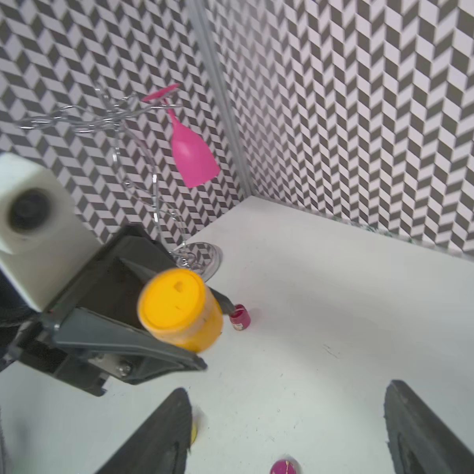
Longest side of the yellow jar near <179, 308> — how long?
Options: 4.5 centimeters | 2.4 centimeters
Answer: 4.5 centimeters
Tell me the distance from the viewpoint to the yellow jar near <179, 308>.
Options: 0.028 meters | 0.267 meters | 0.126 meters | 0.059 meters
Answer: 0.126 meters
